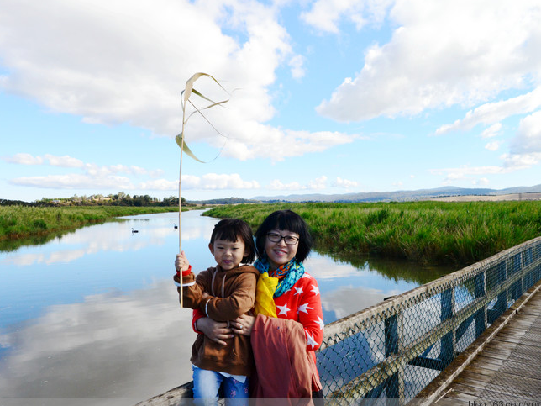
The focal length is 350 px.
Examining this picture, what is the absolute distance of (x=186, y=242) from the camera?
18.6 m

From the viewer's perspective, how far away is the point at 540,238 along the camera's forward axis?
624 centimetres

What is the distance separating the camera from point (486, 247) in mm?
9031

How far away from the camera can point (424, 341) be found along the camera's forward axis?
8.94 feet

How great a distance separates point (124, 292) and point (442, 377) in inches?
284

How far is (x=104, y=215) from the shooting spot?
4595 centimetres

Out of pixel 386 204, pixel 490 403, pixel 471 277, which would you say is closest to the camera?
pixel 490 403

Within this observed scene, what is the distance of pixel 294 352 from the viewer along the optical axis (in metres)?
1.28

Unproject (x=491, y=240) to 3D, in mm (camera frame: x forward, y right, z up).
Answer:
(8990, 5646, -973)

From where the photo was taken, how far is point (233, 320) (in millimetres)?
1344

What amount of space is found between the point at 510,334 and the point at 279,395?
3911 mm

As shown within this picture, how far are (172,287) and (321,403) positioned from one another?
7.97m

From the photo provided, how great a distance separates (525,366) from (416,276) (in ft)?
19.2

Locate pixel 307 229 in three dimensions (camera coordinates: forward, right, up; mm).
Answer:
(1730, 183, -132)

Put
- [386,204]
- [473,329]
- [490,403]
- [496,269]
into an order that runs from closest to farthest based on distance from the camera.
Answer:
1. [490,403]
2. [496,269]
3. [473,329]
4. [386,204]

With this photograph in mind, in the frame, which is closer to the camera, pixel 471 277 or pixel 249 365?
pixel 249 365

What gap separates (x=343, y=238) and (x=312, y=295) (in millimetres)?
13082

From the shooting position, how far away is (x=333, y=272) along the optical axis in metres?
9.91

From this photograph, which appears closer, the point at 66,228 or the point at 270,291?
the point at 270,291

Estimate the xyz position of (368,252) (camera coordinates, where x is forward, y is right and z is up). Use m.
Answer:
(12.42, 3.44, -1.75)

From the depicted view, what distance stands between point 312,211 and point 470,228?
13893mm

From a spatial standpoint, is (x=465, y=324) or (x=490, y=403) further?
(x=465, y=324)

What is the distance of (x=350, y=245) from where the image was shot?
1341cm
